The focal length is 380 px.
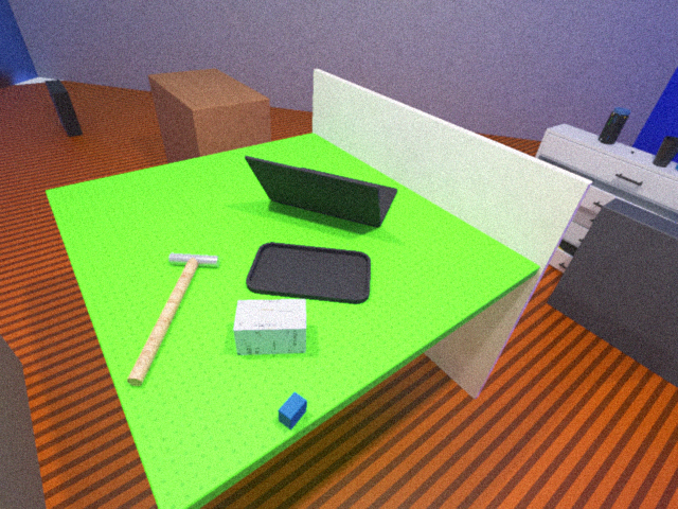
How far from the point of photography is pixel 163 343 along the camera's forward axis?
2.374ft

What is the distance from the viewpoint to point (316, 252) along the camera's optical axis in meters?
0.964

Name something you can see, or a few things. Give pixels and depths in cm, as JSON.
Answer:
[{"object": "laptop", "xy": [323, 192], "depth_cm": 98.2}, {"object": "hammer", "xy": [168, 312], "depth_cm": 75.2}, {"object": "box", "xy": [270, 327], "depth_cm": 67.8}, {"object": "block", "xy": [292, 410], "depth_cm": 59.8}]

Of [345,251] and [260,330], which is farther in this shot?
[345,251]

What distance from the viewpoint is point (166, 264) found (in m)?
0.897

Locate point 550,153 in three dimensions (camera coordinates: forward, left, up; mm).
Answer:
(1905, -1056, 505)

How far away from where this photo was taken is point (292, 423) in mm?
603

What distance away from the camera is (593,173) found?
1.772 metres

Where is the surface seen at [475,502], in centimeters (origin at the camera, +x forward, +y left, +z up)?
(110.8, -39.5, -71.9)

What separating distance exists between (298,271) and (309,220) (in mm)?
229

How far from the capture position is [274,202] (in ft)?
3.762

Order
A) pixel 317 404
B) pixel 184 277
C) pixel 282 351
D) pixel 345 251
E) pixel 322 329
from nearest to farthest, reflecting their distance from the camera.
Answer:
pixel 317 404 → pixel 282 351 → pixel 322 329 → pixel 184 277 → pixel 345 251

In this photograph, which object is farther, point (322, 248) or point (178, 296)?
point (322, 248)

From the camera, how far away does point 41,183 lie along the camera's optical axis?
231.2 centimetres

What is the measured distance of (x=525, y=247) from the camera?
1002 mm

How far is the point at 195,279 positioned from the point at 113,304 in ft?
0.546

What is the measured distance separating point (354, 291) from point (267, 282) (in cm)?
19.8

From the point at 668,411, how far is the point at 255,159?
1.672 m
